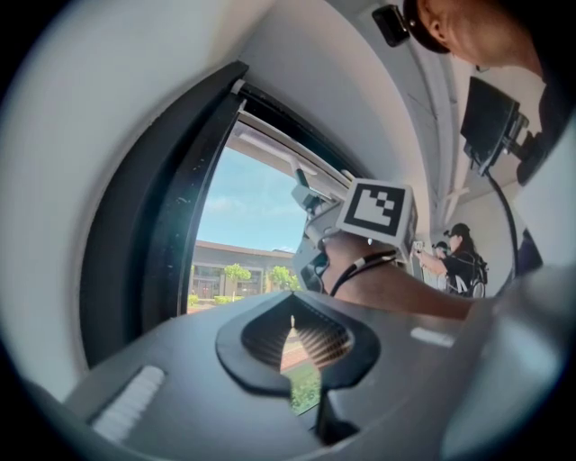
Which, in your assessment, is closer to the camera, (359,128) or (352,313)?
(352,313)

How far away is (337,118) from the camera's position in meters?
0.360

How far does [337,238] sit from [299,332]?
0.335 ft

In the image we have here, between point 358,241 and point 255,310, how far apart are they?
0.120 m

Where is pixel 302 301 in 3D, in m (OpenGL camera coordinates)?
(0.010, -0.050, -0.088)

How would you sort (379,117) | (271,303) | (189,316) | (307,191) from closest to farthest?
1. (189,316)
2. (271,303)
3. (307,191)
4. (379,117)

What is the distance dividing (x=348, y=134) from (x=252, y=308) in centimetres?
56.5

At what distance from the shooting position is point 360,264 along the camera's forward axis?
12.0 cm

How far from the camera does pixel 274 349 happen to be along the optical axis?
0.252 feet

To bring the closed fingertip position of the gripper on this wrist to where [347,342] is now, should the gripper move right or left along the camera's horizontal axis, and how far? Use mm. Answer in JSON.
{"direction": "right", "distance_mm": 22}

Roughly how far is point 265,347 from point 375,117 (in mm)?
595

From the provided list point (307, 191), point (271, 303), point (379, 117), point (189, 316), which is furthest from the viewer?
point (379, 117)

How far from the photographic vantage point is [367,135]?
402 millimetres

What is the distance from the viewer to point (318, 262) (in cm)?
16.5

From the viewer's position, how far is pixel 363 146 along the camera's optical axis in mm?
449

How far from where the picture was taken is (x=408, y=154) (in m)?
0.438

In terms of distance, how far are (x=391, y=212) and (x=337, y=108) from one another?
16.64 inches

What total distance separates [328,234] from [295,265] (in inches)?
2.49

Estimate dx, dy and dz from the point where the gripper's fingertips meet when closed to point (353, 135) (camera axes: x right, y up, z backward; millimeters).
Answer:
(227, 392, -303)

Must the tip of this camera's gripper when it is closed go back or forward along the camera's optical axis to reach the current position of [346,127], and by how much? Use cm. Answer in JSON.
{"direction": "forward", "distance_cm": 27.6}

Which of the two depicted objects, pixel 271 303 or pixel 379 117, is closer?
pixel 271 303

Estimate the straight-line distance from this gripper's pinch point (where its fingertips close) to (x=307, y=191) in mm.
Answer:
145

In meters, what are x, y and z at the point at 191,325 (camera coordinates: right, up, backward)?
(-0.049, -0.049, -0.052)

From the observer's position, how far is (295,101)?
1.037 feet

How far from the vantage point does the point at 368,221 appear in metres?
0.118

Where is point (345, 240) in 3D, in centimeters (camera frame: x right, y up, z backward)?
(6.2, -1.3, -14.3)

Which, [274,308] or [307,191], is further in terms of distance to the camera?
[307,191]
